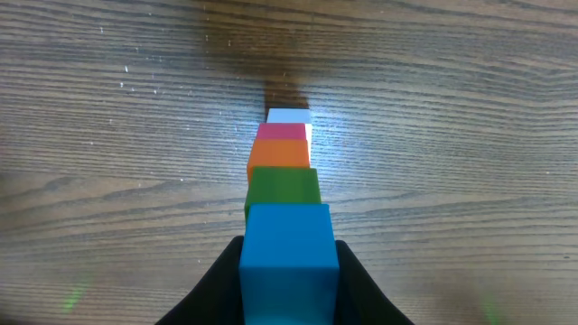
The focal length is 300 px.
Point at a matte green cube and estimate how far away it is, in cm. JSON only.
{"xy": [282, 184], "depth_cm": 10.9}
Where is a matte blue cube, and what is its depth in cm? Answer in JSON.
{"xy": [290, 264], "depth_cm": 7.4}
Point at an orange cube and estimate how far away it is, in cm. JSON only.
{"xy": [274, 153], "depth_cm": 12.8}
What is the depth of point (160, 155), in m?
0.21
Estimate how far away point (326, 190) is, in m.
0.22
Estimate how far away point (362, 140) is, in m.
0.20
